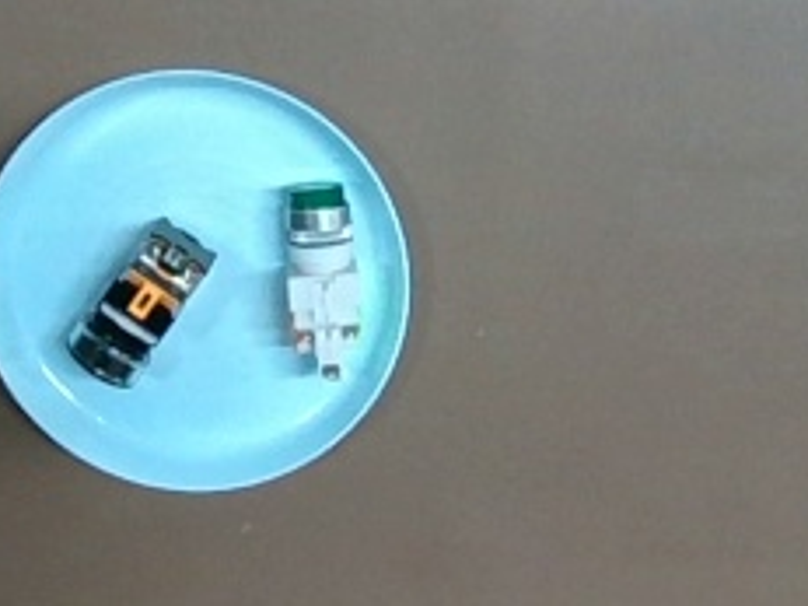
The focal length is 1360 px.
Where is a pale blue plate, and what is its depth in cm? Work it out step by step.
Location: (201, 152)
Endpoints: (192, 71), (192, 488)
Size in the image = 488 − 71 = 417 px
Real size ≈ 18.3 cm
Distance from the camera = focal length × real size / size in the image = 1360 × 18.3 / 417 = 59.7 cm
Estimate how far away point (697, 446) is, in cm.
61.7
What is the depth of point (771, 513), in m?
0.626
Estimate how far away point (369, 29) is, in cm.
57.0
